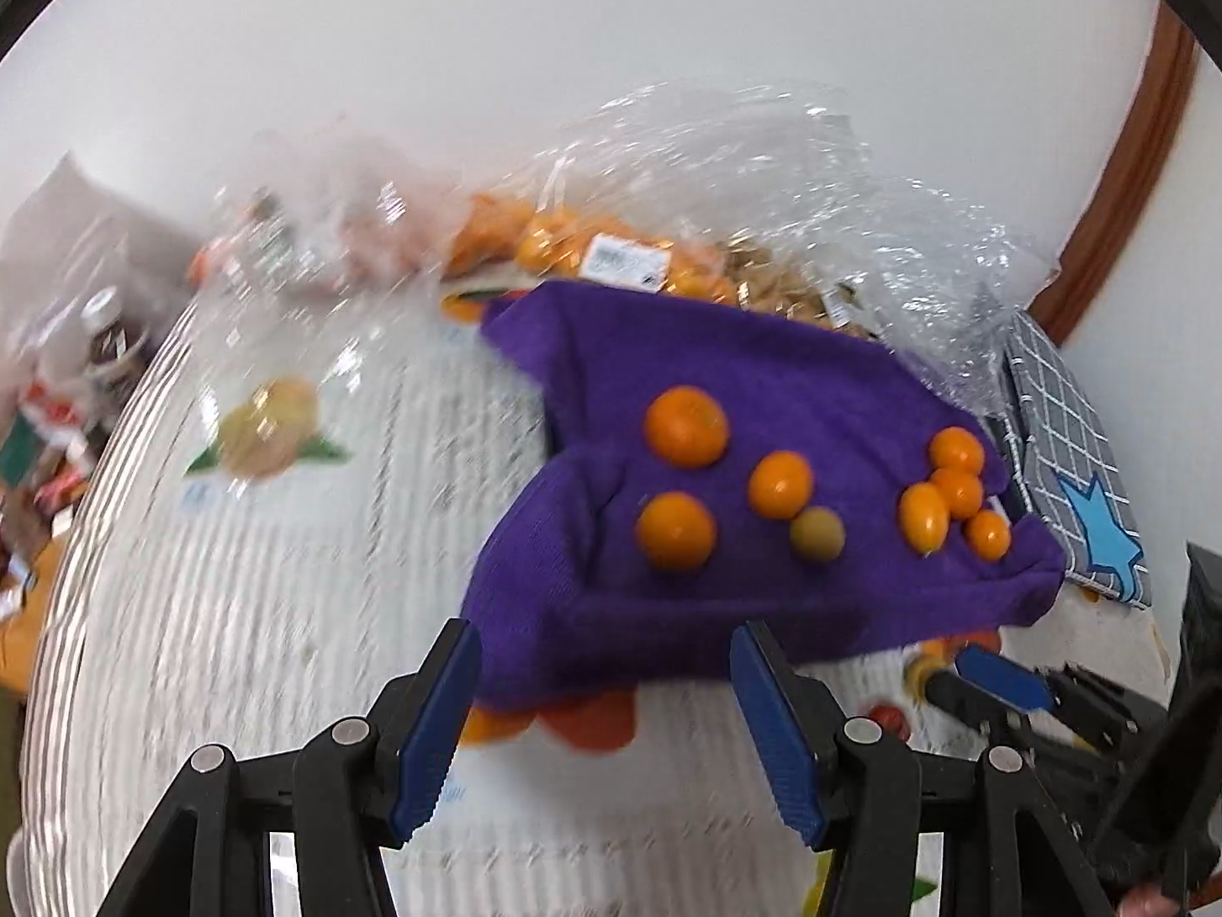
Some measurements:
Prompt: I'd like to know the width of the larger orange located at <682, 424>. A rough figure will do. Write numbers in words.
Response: Four centimetres

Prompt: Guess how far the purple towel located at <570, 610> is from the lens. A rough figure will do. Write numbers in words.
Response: Seventeen centimetres

